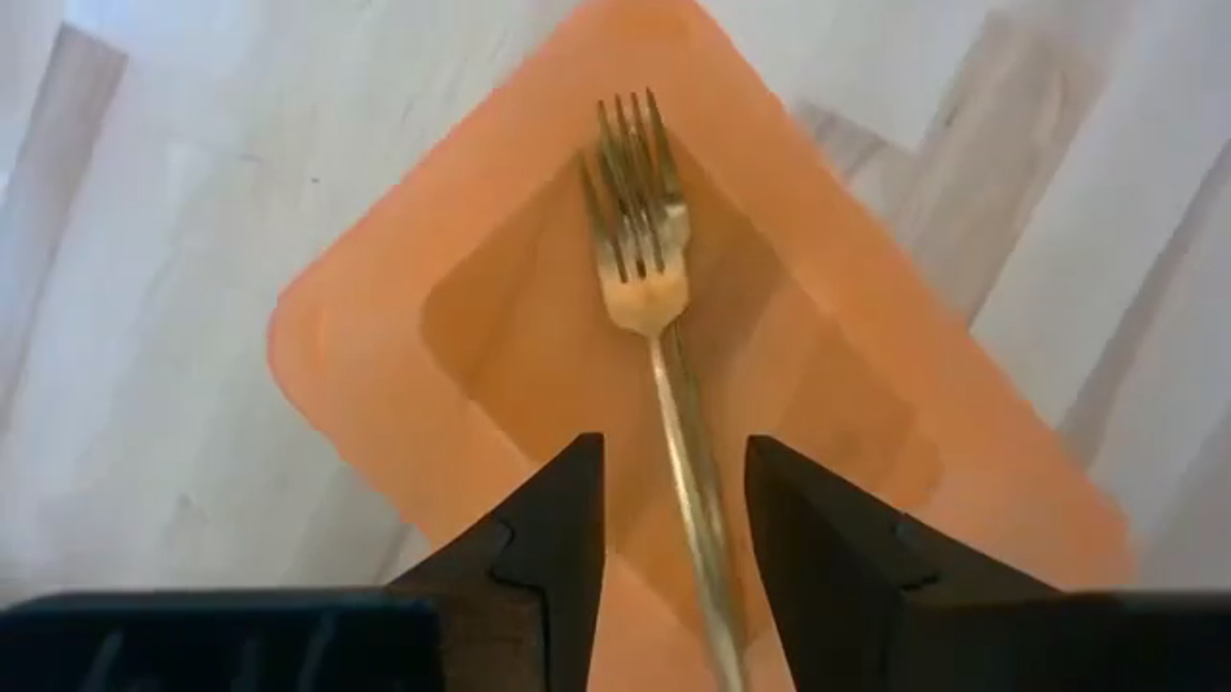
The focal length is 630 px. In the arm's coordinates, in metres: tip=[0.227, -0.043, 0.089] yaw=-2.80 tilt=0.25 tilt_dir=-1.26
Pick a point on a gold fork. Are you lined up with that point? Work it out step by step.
Gold fork: at (651, 316)
Where the gripper would land: (651, 380)
Gap right in the image ≈ 0.000 m
Gap up in the image ≈ 0.021 m
Image right, in the arm's axes = (cos(yaw), sin(yaw)) = (cos(-2.80), sin(-2.80)) = (-0.942, -0.335)
Image up, in the arm's axes = (-sin(yaw), cos(yaw)) = (0.335, -0.942)
Move = gap right × image right + gap up × image up = 0.000 × (-0.942, -0.335) + 0.021 × (0.335, -0.942) = (0.007, -0.020) m
New position = tip + move = (0.227, -0.043) + (0.007, -0.020) = (0.234, -0.063) m
Length of the move = √(0.007² + (-0.020)²) = 0.021 m
Lined up (within 0.02 m)? 0.021 ≥ 0.02, so no
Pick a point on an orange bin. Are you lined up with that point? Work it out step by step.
Orange bin: at (481, 329)
Where the gripper would land: (651, 380)
Gap right in the image ≈ -0.056 m
Gap up in the image ≈ 0.017 m
Image right, in the arm's axes = (cos(yaw), sin(yaw)) = (cos(-2.80), sin(-2.80)) = (-0.942, -0.335)
Image up, in the arm's axes = (-sin(yaw), cos(yaw)) = (0.335, -0.942)
Move = gap right × image right + gap up × image up = -0.056 × (-0.942, -0.335) + 0.017 × (0.335, -0.942) = (0.058, 0.003) m
New position = tip + move = (0.227, -0.043) + (0.058, 0.003) = (0.285, -0.040) m
Length of the move = √(0.058² + 0.003²) = 0.058 m
Lined up (within 0.02 m)? 0.058 ≥ 0.02, so no
